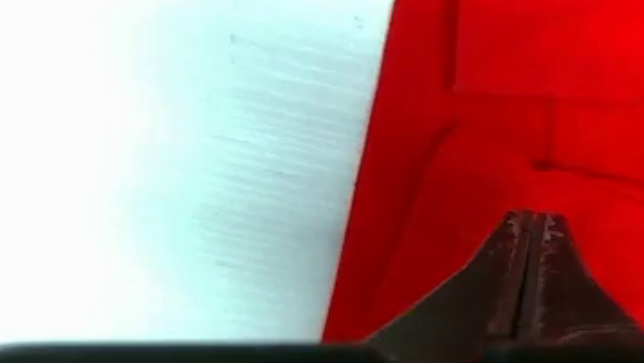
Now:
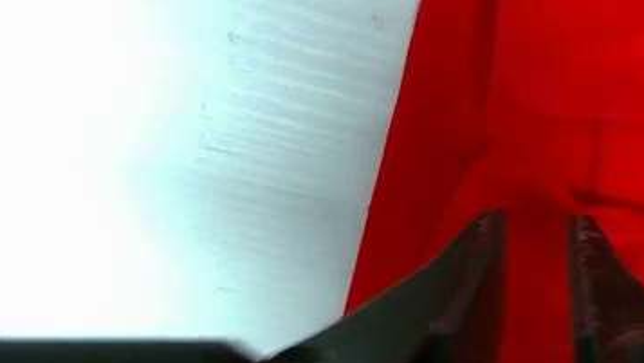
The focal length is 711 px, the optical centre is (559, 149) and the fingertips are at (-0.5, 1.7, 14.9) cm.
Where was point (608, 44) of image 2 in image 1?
[555, 31]
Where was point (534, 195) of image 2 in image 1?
[497, 167]
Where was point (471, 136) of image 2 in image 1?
[441, 116]
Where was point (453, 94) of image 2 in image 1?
[424, 83]
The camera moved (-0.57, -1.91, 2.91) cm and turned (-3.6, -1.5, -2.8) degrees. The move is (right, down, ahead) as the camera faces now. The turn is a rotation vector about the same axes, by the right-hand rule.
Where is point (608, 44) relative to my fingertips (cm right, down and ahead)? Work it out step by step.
Match in image 1: (555, 31)
Lens distortion: small
With the camera's turn undone = (555, 31) rotated by (3.6, 1.5, 2.8) degrees = (581, -15)
Shift in y = -15 − 44 = -59 px
Pixels from centre = -15 − 149 = -164 px
Depth = (focal length × move down − pixels from centre × move ahead) ÷ shift = (711 × (-1.91) − (-164) × 2.91) ÷ (-59) = (-1358.01 − (-477.24)) ÷ (-59) = -880.77 ÷ (-59) = 14.9 cm
Right of the camera = (x − centre x) × depth ÷ focal length = (608 − 559) × 14.9 ÷ 711 = 1.0 cm
Down from the camera = (y − centre y) × depth ÷ focal length = (44 − 149) × 14.9 ÷ 711 = -2.2 cm
Offset = (right, down, depth) − fingertips = (1.0, -2.2, 14.9) − (-0.5, 1.7, 14.9) = (1.5, -3.9, 0.0) cm
Between the fingers? no
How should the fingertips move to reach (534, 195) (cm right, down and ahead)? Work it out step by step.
Match in image 1: (497, 167)
Lens distortion: small
With the camera's turn undone = (497, 167) rotated by (3.6, 1.5, 2.8) degrees = (516, 120)
Shift in y = 120 − 195 = -75 px
Pixels from centre = 120 − 149 = -29 px
Depth = (focal length × move down − pixels from centre × move ahead) ÷ shift = (711 × (-1.91) − (-29) × 2.91) ÷ (-75) = (-1358.01 − (-84.39)) ÷ (-75) = -1273.62 ÷ (-75) = 17.0 cm
Right of the camera = (x − centre x) × depth ÷ focal length = (534 − 559) × 17.0 ÷ 711 = -0.6 cm
Down from the camera = (y − centre y) × depth ÷ focal length = (195 − 149) × 17.0 ÷ 711 = 1.1 cm
Offset = (right, down, depth) − fingertips = (-0.6, 1.1, 17.0) − (-0.5, 1.7, 14.9) = (-0.1, -0.6, 2.1) cm
Between the fingers? no
